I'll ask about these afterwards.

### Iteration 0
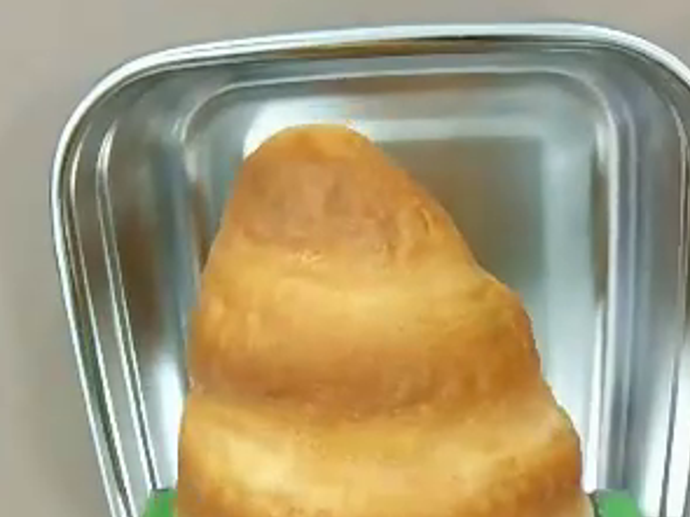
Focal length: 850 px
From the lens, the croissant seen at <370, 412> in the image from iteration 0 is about 0.10 m away.

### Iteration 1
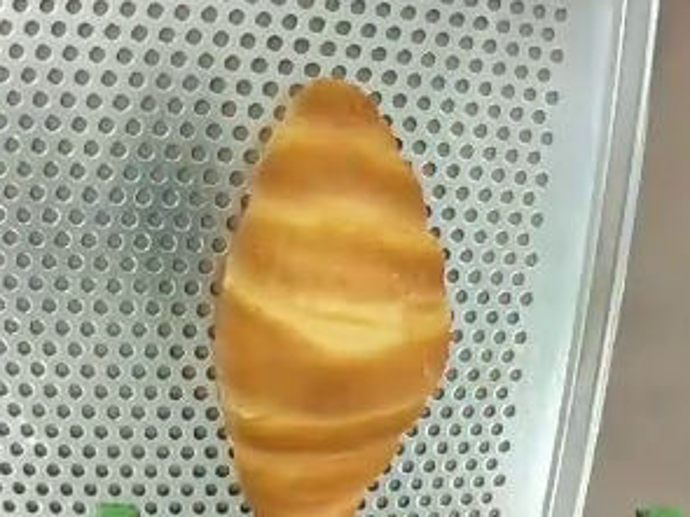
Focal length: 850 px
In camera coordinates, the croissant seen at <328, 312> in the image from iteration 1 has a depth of 0.22 m.
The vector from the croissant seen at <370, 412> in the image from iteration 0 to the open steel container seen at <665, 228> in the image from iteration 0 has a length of 0.11 m.
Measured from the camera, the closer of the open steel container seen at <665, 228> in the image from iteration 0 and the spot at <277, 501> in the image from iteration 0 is the spot at <277, 501> in the image from iteration 0.
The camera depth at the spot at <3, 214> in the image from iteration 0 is 0.22 m.
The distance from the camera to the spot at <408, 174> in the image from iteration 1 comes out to 0.24 m.
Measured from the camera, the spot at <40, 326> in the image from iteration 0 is 0.23 m away.
